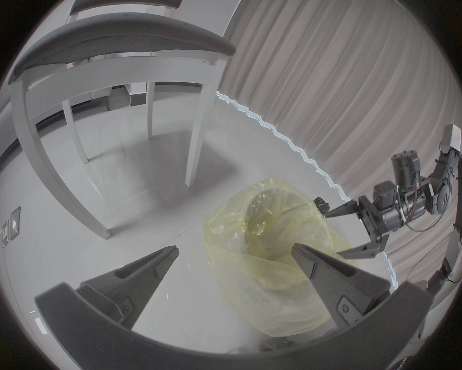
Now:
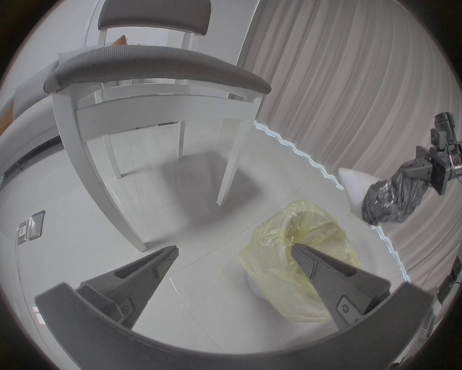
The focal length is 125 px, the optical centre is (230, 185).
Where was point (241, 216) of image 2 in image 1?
[212, 197]
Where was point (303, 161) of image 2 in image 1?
[283, 144]
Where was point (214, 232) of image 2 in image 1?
[181, 215]
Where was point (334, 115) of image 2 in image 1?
[317, 99]
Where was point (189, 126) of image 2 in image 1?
[163, 105]
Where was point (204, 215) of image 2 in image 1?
[171, 198]
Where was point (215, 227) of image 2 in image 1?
[183, 210]
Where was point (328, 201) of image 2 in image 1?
[308, 184]
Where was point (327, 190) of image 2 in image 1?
[307, 174]
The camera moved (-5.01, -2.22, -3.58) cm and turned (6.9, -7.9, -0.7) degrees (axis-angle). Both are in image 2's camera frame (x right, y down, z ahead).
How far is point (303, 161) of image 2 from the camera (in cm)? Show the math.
In image 1: (283, 144)
Lens distortion: too large to triangulate
Depth by eye ≈ 115.5 cm
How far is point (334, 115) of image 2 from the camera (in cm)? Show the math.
In image 1: (317, 99)
Lens distortion: too large to triangulate
Depth by eye ≈ 90.4 cm
